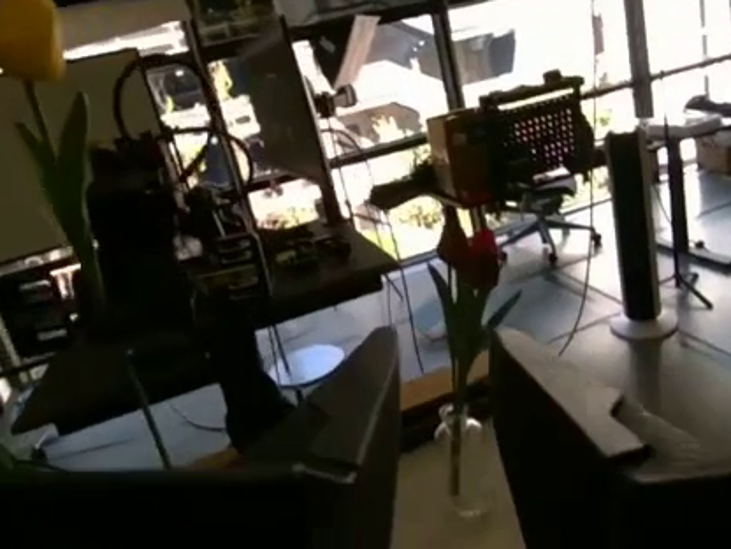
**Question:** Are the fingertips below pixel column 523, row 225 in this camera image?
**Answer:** yes

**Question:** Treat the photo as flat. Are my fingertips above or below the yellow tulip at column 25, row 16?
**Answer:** below

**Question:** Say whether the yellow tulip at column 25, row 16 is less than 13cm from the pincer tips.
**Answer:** no

